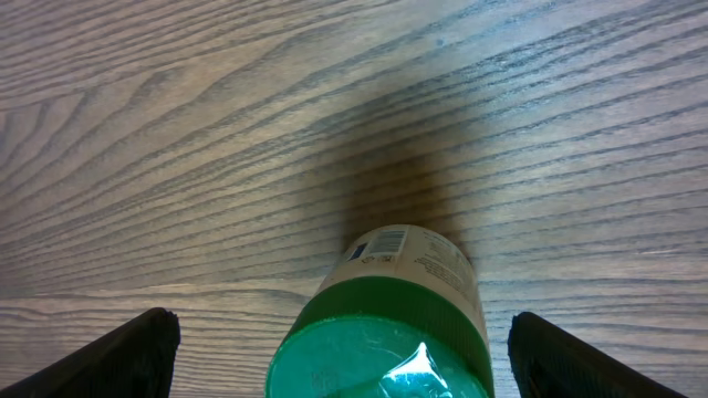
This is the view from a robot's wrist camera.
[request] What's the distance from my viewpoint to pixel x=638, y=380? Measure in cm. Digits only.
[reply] 6.0
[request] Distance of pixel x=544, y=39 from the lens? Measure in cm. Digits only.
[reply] 14.1
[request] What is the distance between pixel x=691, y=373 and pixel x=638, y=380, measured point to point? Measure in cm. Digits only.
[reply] 14.3
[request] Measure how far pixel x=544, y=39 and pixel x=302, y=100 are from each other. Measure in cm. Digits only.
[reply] 10.5
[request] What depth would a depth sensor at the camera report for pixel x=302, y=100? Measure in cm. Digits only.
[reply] 17.0
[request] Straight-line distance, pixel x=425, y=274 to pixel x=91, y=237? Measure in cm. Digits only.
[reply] 21.4
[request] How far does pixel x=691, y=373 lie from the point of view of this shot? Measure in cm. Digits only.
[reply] 15.4
